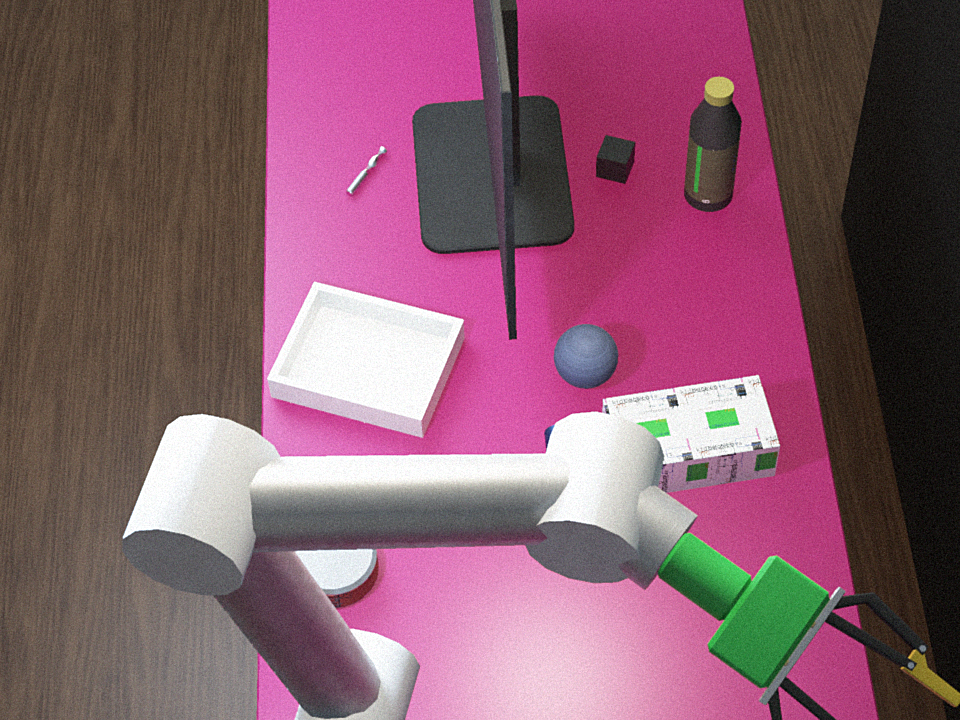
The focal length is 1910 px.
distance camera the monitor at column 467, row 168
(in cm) About 215 centimetres.
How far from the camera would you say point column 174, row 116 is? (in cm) About 316 centimetres.
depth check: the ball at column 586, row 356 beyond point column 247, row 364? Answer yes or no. No.
